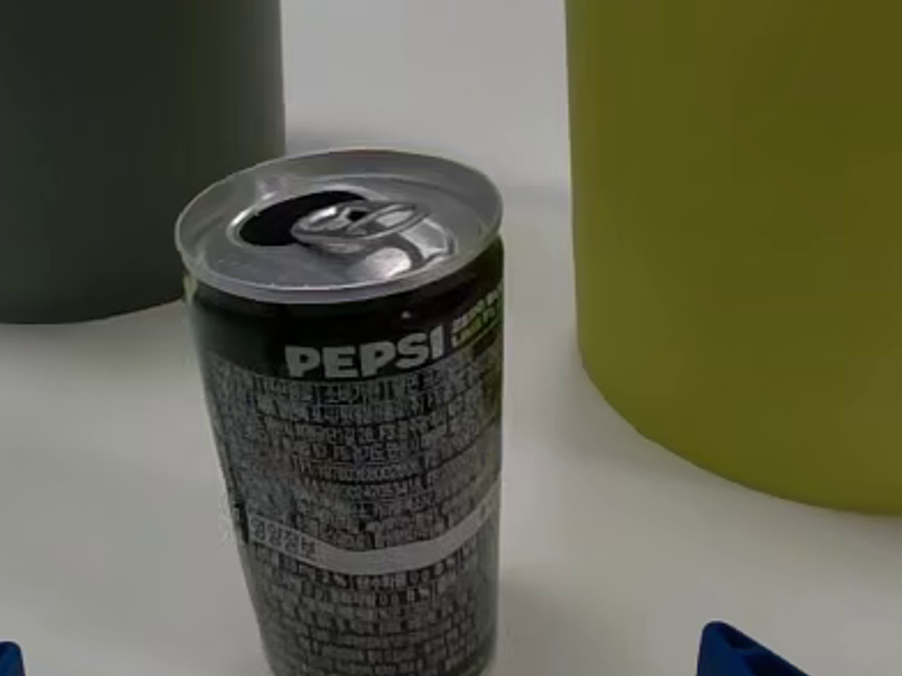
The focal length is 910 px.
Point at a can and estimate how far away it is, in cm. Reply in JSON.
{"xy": [353, 355], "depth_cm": 13.0}
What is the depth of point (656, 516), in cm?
22.9
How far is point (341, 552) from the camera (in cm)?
15.5
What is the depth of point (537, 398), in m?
0.273
